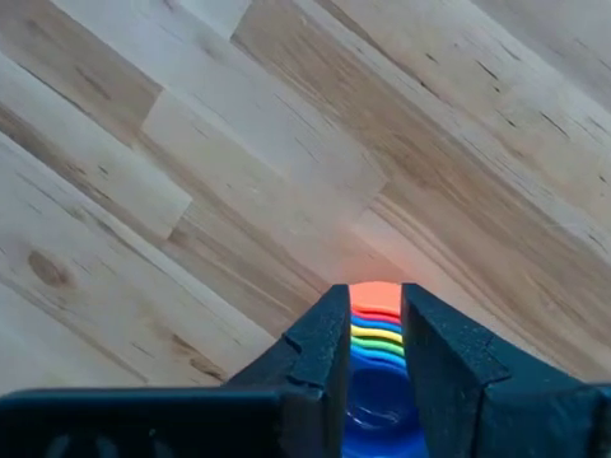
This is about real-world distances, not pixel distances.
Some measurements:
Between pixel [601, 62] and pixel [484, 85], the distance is 5.8 cm.
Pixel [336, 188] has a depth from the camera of 24.1 cm.
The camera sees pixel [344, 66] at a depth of 22.4 cm.
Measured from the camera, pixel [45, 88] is 26.6 cm away.
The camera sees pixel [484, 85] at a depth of 21.1 cm.
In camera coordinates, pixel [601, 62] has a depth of 19.6 cm.
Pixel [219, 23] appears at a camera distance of 23.3 cm.
